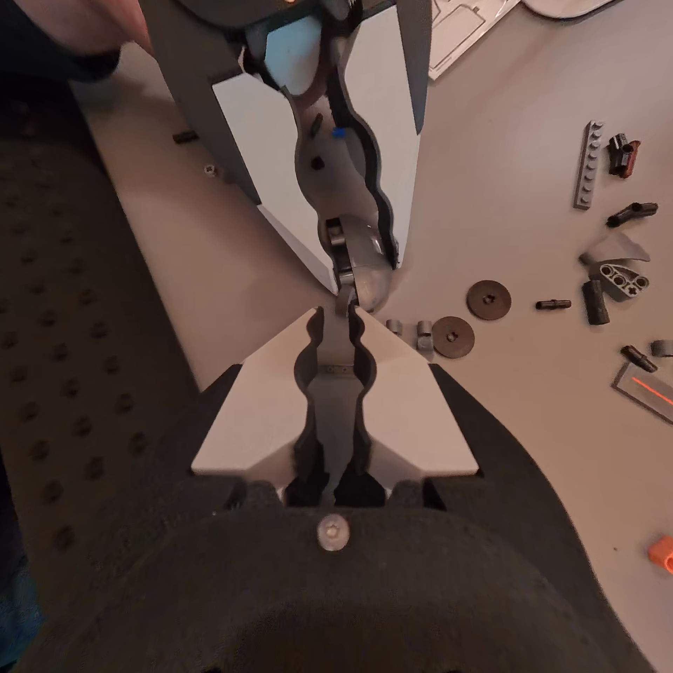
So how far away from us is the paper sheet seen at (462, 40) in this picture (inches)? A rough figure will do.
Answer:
About 8 in
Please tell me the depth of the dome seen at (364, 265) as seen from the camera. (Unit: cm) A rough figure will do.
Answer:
About 16 cm
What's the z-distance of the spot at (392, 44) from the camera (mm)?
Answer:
About 105 mm
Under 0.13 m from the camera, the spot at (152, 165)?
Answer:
No
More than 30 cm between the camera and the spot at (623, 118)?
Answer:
No
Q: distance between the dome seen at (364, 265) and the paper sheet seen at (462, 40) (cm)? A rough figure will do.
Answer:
About 19 cm
